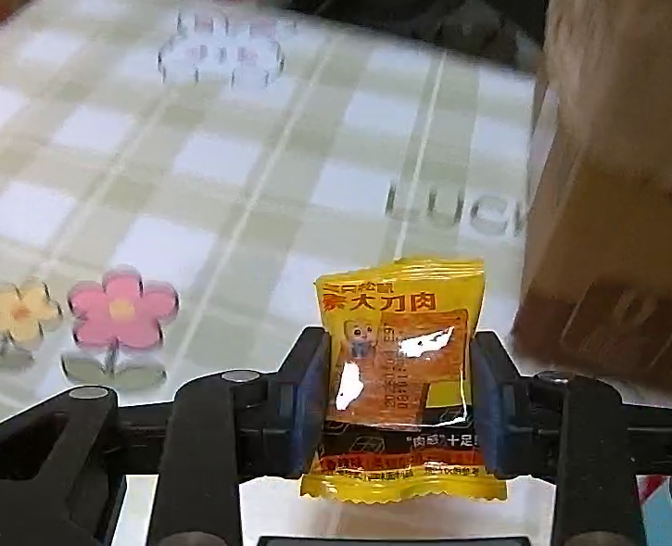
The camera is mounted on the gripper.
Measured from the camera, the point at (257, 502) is 8.2 inches away.
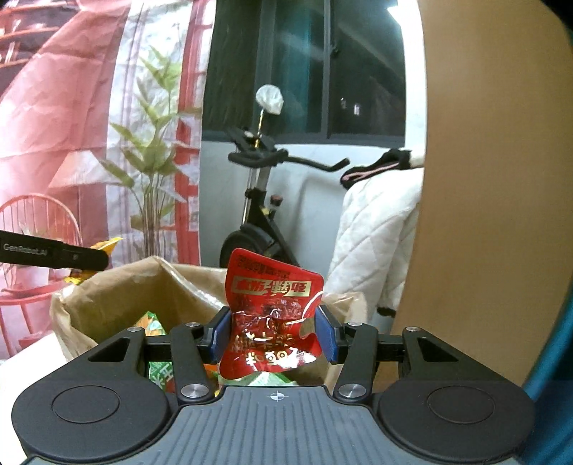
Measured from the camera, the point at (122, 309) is 12.0 inches away.
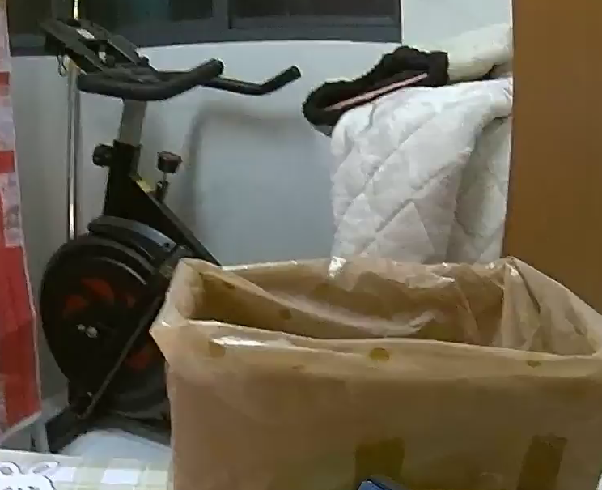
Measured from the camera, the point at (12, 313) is 43.6 inches away.
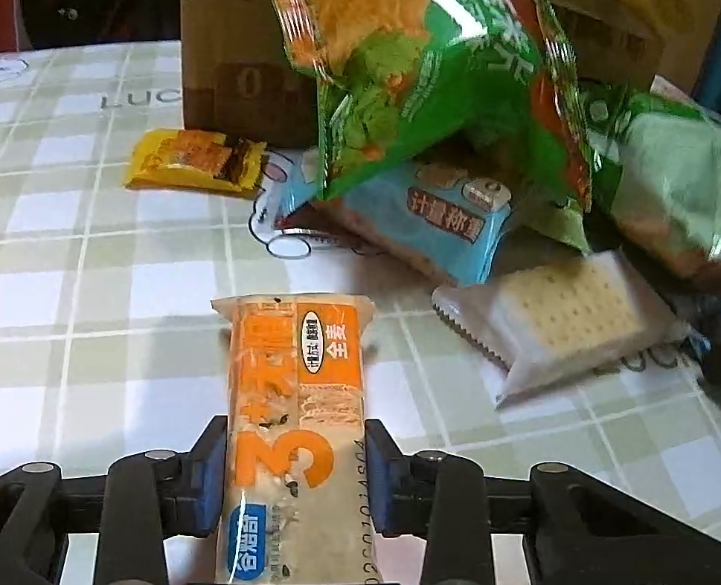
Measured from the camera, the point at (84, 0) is 41.8 inches away.
